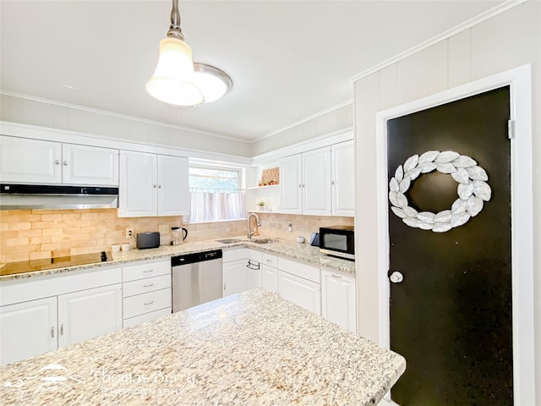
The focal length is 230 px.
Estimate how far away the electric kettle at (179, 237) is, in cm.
318.2
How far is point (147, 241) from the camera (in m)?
2.852
